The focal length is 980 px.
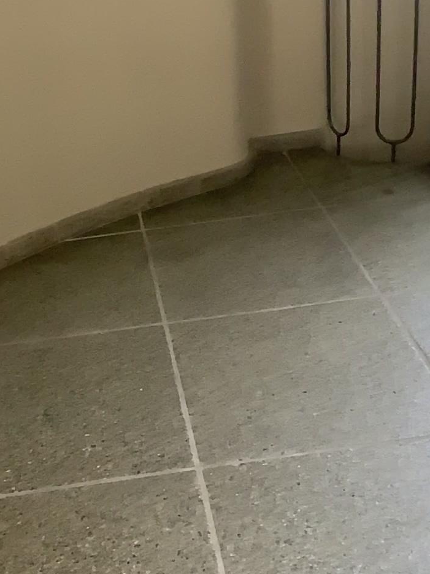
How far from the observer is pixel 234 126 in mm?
4073

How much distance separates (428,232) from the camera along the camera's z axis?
3.46m

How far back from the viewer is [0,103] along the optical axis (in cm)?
327

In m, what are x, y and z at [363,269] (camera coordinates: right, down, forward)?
(0.49, -0.06, 3.23)

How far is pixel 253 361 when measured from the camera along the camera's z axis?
9.07 ft

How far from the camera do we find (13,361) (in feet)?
9.34

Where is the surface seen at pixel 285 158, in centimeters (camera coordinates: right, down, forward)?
(30, -55, 420)

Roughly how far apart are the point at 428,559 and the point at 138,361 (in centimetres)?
107

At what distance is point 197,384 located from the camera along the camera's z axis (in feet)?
8.78

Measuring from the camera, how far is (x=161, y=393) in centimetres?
265

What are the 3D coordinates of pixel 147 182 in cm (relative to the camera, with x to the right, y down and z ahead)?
(-26, -41, 381)

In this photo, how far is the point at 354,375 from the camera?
8.76ft

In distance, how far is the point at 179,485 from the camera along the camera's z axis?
2.30m

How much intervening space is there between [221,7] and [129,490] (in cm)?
213
